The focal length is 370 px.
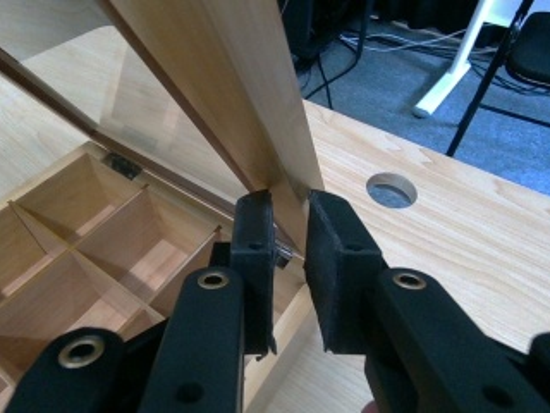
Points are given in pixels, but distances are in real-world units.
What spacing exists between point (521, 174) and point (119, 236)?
4.650 feet

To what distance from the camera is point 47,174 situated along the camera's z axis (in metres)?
0.277

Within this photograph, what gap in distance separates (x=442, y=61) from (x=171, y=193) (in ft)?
6.267

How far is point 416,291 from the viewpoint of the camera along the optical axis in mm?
69

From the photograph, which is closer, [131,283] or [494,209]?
[131,283]

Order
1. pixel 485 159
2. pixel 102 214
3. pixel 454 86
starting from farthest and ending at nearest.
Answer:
pixel 454 86, pixel 485 159, pixel 102 214

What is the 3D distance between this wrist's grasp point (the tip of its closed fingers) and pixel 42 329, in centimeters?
21.9

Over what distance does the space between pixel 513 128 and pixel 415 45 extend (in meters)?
0.650

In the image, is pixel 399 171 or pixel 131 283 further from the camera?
pixel 399 171

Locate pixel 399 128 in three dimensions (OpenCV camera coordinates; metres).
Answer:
(0.477, -0.301, 1.468)

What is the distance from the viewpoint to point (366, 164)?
0.408m

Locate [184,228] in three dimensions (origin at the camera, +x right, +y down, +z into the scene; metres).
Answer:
(-0.068, 0.016, 0.279)

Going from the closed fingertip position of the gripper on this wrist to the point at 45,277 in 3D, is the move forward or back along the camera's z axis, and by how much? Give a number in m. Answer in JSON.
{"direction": "forward", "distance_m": 0.113}

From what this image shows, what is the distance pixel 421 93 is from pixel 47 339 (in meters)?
1.692

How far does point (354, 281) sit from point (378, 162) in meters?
0.354

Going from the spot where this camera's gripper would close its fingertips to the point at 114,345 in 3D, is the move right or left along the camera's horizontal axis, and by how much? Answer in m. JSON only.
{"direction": "left", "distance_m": 0.027}

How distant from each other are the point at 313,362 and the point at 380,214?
15.8 cm

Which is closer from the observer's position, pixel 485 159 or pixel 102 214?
pixel 102 214

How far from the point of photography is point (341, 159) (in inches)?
16.23

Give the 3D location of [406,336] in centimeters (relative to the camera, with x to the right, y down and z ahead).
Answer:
(2.1, 2.0, 6.0)

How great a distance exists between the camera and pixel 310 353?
272mm

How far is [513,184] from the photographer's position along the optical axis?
397 mm

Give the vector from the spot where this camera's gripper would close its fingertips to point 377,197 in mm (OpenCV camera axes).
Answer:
(101, -16, 271)

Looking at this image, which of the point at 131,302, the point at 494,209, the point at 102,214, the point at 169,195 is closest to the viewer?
the point at 131,302

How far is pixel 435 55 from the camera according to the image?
1.857m

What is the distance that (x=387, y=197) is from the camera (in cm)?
38.6

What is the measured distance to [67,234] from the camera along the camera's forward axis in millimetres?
314
